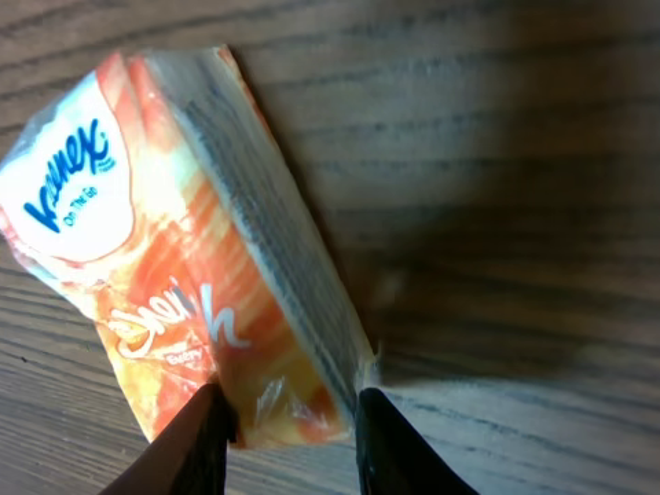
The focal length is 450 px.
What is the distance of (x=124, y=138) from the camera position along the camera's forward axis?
0.077 metres

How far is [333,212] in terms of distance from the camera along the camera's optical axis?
0.092 metres

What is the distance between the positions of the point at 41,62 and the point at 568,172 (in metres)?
0.113

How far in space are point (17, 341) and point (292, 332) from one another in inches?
4.71

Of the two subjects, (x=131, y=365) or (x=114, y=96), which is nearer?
(x=114, y=96)

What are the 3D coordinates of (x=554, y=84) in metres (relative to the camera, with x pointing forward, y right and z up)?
(0.072, 0.035, 0.026)

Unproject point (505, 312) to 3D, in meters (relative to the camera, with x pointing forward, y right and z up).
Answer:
(0.089, 0.034, -0.013)

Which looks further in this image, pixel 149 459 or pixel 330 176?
pixel 330 176

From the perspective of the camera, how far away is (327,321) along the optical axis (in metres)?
0.088

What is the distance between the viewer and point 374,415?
79mm

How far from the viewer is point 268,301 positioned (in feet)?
0.263

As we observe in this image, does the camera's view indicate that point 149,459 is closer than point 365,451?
Yes

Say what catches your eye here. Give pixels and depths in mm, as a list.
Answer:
- orange-and-white tissue pack [162,261]: 83 mm

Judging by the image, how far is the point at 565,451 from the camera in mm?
97

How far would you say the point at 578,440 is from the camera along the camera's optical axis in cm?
9.5

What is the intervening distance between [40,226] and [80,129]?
0.084 ft

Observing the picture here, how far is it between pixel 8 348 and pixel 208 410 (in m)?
0.114

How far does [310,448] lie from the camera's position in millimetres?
120
